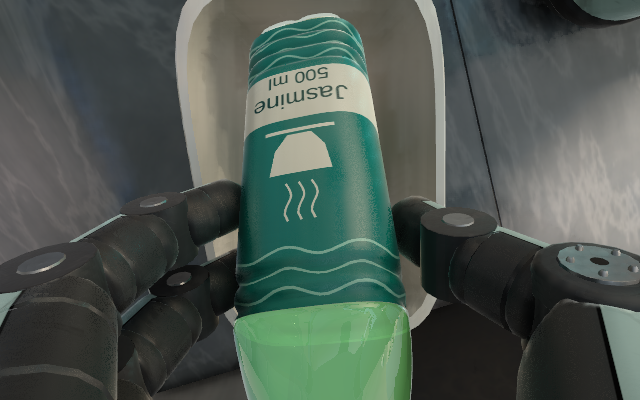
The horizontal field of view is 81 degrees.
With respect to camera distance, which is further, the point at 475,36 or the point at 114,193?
the point at 114,193

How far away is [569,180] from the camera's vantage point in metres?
0.538

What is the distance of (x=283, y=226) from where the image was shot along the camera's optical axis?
0.120m

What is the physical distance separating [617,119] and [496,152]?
0.554 feet

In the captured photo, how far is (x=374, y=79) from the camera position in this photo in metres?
0.400

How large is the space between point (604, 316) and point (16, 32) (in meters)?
0.651

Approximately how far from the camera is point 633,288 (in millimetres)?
78

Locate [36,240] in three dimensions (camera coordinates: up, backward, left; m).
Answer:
(-0.060, -0.555, 0.423)

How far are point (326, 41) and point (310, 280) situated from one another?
0.355ft

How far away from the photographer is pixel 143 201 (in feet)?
0.410

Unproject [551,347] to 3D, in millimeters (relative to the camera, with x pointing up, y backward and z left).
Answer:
(-28, -70, -44)

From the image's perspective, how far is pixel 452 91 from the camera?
0.504m

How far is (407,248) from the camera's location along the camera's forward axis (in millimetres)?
133

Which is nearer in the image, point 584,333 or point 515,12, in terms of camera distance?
point 584,333

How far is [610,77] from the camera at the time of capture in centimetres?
50.1

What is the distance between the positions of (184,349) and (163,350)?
1.0cm

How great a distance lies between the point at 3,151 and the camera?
520 millimetres

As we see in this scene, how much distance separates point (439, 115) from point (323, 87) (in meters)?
0.099

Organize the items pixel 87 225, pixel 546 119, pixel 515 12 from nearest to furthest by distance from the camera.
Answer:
pixel 515 12
pixel 546 119
pixel 87 225

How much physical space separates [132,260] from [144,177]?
0.478 m

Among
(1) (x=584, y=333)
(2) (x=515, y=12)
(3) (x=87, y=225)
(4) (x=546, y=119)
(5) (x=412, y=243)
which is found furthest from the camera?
(3) (x=87, y=225)

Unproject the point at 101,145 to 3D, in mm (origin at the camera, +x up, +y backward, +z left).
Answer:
(76, -519, 305)
